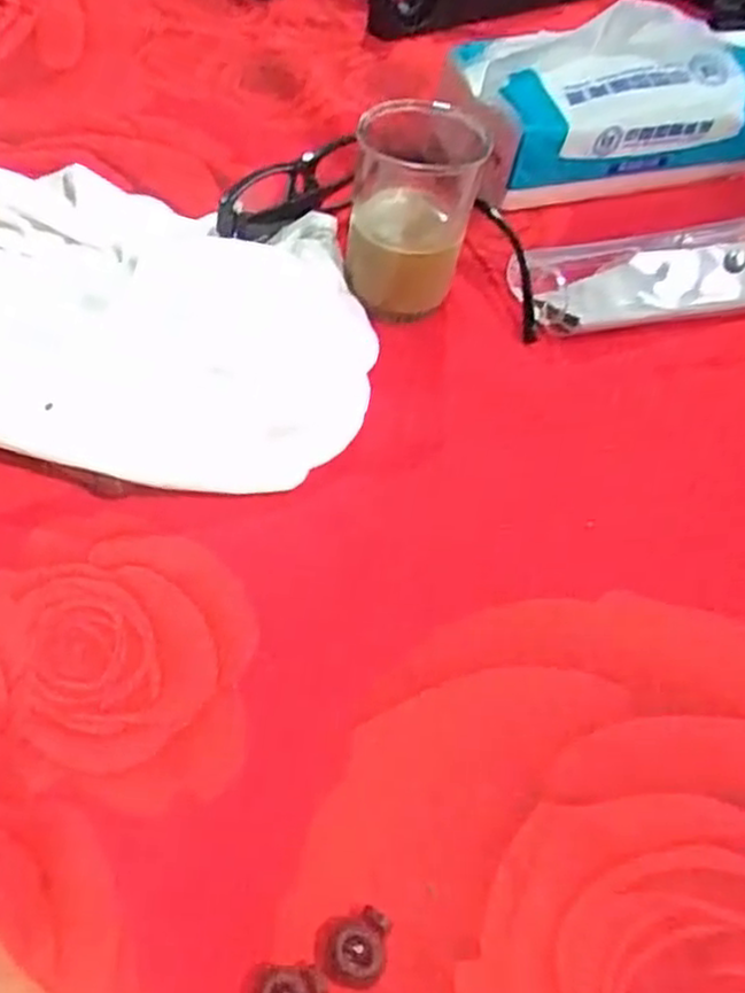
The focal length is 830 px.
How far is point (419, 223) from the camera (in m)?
0.34
